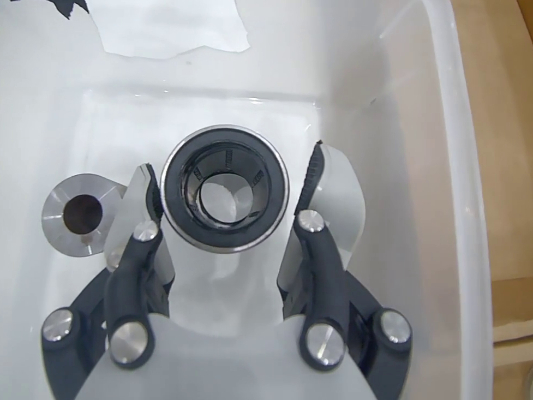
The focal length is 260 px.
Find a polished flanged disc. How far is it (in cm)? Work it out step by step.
Location: (59, 230)
Edges: (63, 253), (93, 174)
Size in pixels = sqrt((93 - 63)**2 + (253 - 174)**2) = 85 px
Actual size ~ 3.7 cm
Distance from the camera = focal length * actual size / size in pixels = 260 * 3.7 / 85 = 11.3 cm
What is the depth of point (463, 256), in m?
0.08
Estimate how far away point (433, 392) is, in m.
0.08
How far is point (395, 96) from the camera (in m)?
0.11
